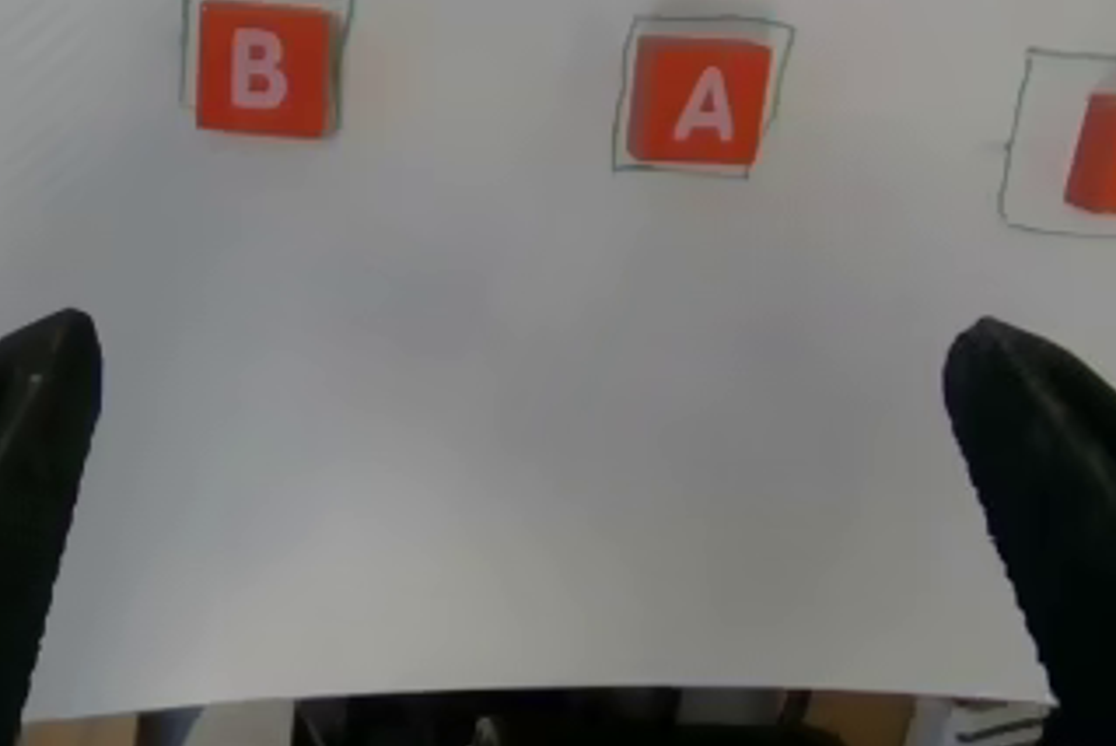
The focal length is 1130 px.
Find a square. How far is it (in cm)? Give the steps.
Pixel: (264, 43)
Edges: (262, 136), (268, 3)
Apparent size = sqrt((268 - 262)**2 + (136 - 3)**2) = 133 px
Real size ~ 3.0 cm
Depth = focal length * real size / apparent size = 1130 * 3.0 / 133 = 25.5 cm
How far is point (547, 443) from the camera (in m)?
0.33
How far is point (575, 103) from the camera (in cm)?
28.7
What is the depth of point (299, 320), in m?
0.30
